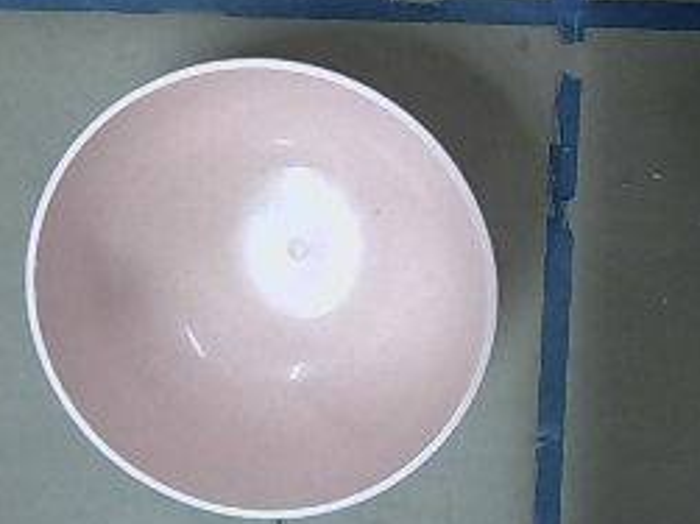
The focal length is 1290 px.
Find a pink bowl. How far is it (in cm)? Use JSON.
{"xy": [263, 260], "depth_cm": 46.5}
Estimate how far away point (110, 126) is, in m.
0.403
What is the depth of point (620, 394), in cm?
47.6
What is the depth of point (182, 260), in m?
0.462
